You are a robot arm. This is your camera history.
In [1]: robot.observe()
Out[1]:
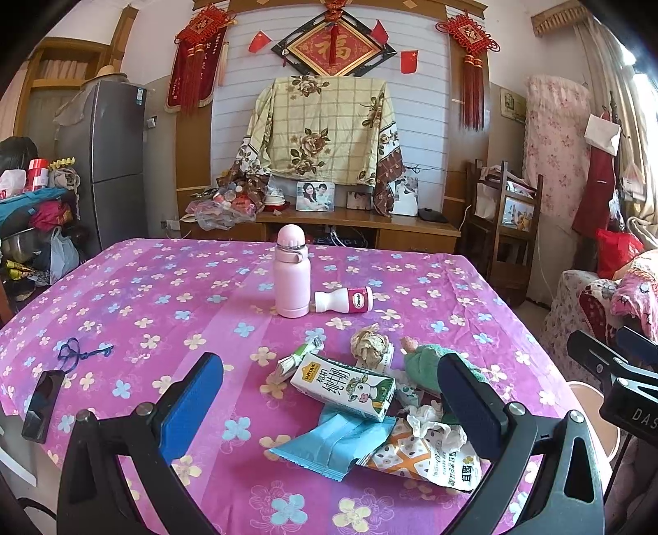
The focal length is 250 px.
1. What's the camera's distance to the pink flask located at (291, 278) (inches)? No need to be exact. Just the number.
17
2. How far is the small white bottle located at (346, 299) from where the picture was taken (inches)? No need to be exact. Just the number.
19
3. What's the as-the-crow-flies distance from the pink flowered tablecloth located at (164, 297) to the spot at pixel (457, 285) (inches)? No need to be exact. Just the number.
30
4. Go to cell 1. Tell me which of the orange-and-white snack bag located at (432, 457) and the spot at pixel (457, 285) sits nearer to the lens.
orange-and-white snack bag located at (432, 457)
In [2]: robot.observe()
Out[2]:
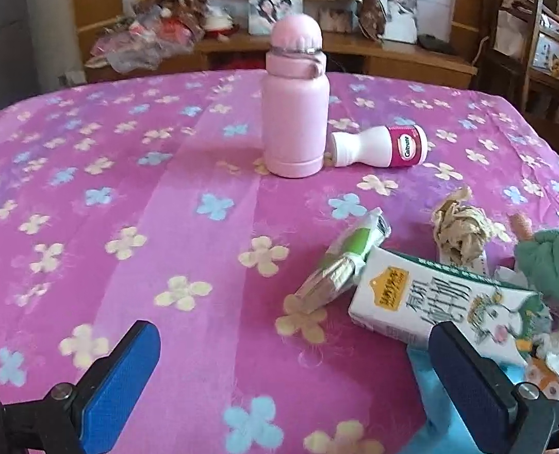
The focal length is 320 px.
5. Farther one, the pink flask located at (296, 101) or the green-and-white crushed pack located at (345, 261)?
pink flask
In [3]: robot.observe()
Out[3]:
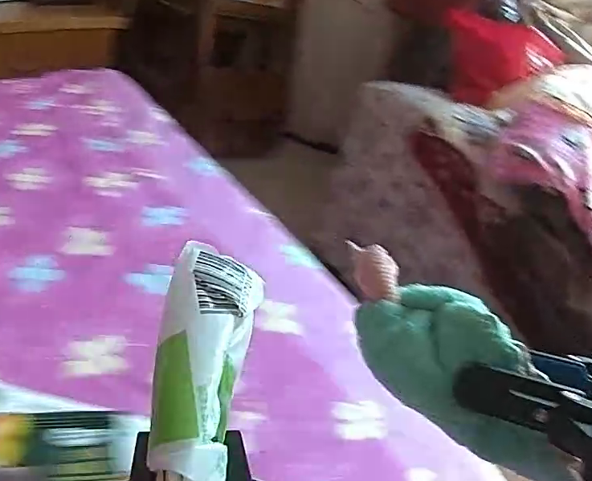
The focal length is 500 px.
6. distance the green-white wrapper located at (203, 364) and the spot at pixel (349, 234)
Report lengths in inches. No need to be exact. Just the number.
42
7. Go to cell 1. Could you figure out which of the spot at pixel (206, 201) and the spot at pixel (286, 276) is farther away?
spot at pixel (206, 201)
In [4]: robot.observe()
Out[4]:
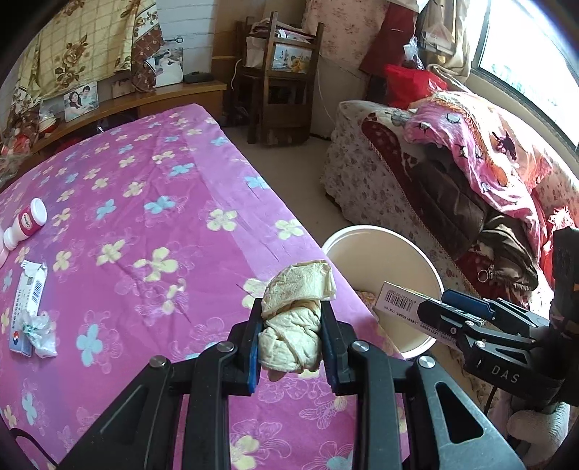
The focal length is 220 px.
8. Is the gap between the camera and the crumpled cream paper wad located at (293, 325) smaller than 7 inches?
Yes
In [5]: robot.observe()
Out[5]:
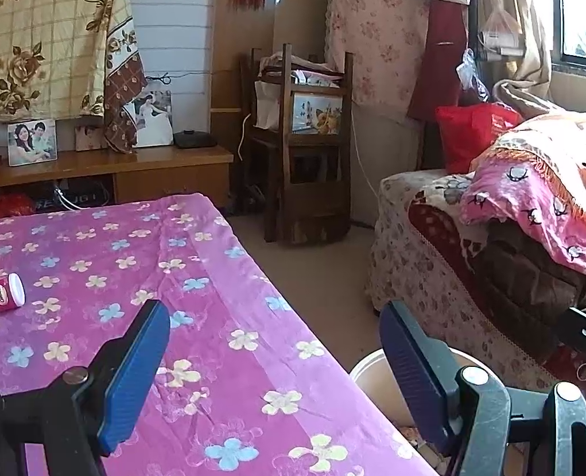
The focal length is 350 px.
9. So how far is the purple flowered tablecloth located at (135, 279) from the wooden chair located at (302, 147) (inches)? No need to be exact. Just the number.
47
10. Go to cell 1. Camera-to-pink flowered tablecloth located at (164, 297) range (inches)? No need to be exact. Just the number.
20
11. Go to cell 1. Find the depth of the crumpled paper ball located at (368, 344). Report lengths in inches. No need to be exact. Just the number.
13
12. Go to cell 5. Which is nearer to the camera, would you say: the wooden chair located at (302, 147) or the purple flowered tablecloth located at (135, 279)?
purple flowered tablecloth
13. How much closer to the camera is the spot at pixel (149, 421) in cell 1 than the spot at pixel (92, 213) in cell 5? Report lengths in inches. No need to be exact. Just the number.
27
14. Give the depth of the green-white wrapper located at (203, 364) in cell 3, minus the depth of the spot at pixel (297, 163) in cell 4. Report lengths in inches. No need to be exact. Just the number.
-45
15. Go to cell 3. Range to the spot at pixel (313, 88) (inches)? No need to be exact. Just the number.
69
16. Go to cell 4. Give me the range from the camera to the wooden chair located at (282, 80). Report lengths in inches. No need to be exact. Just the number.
43
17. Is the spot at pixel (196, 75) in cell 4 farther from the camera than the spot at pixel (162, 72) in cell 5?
No
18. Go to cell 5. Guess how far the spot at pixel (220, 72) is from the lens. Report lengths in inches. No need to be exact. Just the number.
67
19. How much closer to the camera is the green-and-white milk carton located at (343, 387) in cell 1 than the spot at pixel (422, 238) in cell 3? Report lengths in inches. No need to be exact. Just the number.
28
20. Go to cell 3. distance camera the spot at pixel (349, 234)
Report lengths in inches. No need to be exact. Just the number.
45
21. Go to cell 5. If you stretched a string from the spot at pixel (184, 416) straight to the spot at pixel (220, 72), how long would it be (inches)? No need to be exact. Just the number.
69
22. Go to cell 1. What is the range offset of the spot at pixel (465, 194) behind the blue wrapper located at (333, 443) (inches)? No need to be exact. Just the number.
56
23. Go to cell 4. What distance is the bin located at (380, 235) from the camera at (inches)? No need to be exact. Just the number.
17
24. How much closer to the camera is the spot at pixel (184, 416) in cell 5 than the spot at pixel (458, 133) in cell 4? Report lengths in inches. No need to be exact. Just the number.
4
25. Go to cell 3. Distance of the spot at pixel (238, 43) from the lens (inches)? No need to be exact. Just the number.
60
